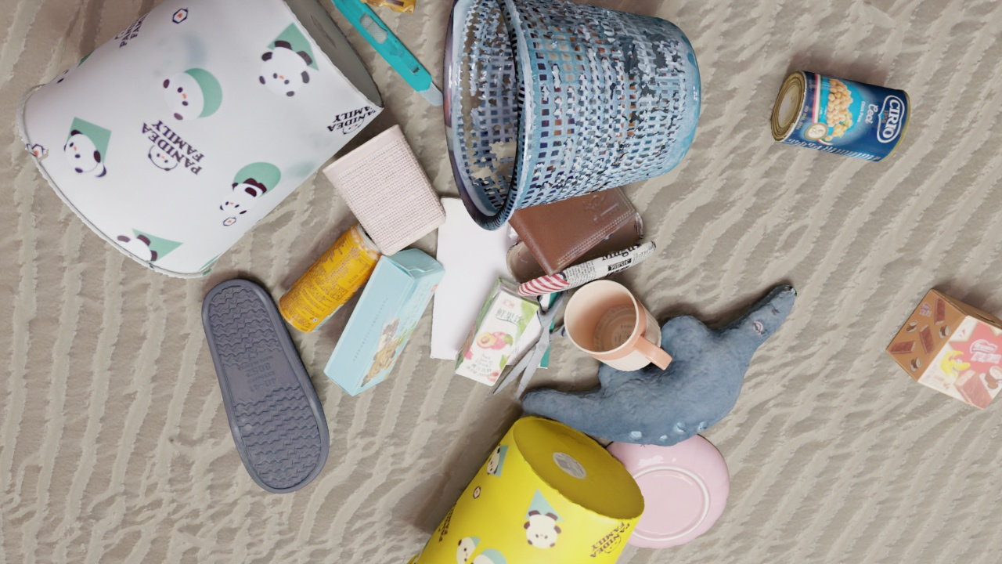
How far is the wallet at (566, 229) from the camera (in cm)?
76.8
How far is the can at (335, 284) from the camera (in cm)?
83.2
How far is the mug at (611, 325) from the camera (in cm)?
80.1
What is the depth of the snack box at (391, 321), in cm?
83.6
